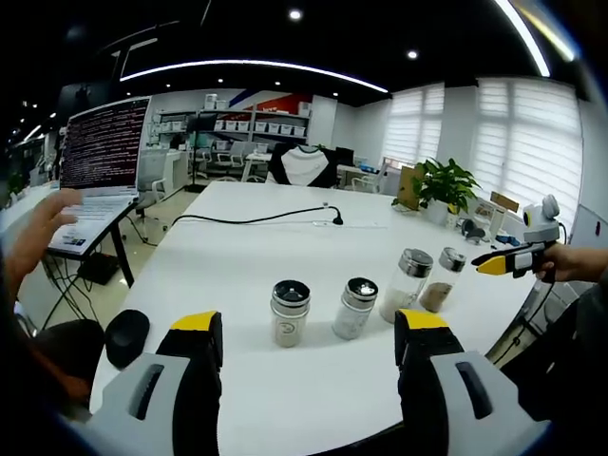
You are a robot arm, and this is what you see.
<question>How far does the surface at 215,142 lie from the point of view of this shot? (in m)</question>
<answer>Looks like 4.488 meters.</answer>
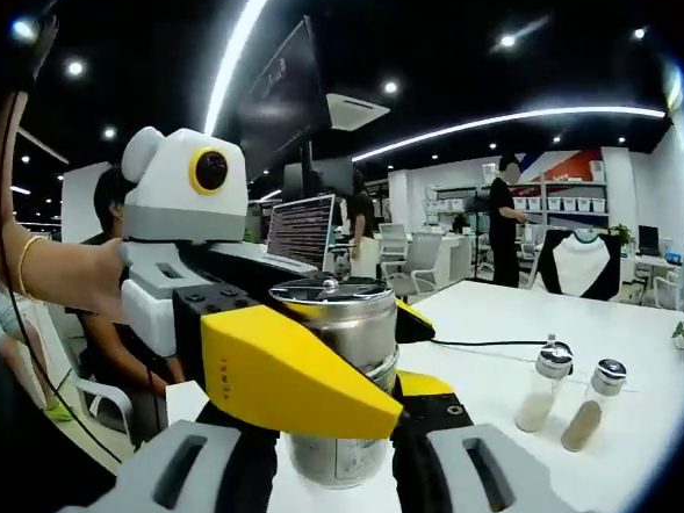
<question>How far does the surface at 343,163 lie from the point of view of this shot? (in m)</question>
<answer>Looks like 1.965 meters.</answer>
